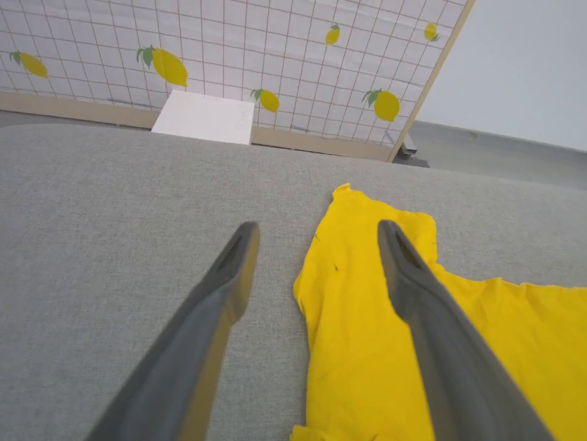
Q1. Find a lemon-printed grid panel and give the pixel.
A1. (191,43)

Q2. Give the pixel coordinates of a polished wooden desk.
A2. Can't see any polished wooden desk

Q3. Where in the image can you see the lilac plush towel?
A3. Not in this picture

